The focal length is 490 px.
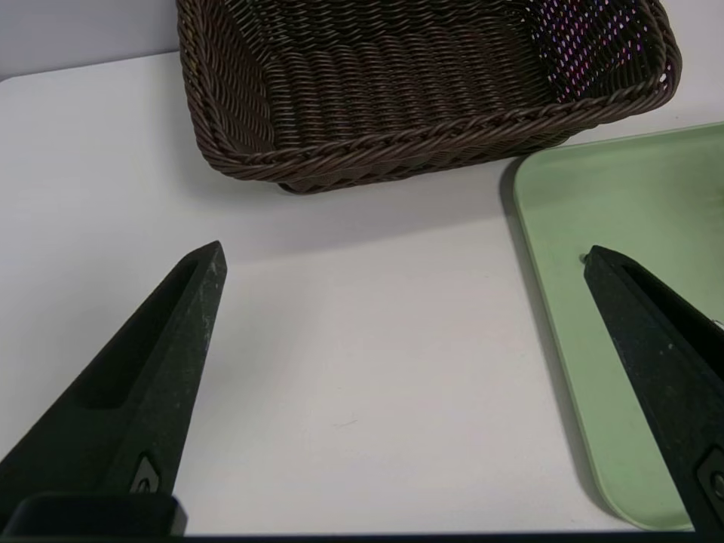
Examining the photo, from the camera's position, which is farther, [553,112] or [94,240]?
[94,240]

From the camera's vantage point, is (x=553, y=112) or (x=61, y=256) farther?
(x=61, y=256)

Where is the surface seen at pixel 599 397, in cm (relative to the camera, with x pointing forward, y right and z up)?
(31.9, 15.9, -8.4)

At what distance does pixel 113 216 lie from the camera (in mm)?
385

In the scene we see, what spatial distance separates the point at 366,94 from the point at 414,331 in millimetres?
198

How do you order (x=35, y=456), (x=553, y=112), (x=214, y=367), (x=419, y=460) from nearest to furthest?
(x=35, y=456), (x=553, y=112), (x=419, y=460), (x=214, y=367)

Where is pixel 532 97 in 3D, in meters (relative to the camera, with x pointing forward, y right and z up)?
(0.392, 0.139, 0.141)

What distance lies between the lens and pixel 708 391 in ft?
0.26

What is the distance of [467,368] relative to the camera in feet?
1.09

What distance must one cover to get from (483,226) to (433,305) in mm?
74

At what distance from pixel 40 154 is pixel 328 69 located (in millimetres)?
252

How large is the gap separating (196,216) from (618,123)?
35.1 cm

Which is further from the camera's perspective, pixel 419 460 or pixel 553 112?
pixel 419 460

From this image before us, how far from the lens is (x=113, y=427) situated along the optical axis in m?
0.07

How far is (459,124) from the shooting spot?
0.920 feet

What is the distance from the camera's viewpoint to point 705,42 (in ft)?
1.38

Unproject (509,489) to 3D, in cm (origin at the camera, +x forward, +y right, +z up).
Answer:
(30.4, 9.4, -13.8)

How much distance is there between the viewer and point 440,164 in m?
0.37

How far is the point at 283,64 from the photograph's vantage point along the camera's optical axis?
0.41m

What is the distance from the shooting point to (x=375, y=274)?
1.174 ft

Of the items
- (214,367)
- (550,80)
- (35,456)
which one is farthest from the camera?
(550,80)

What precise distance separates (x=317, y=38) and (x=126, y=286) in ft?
0.84

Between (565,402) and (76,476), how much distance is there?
31.7 centimetres
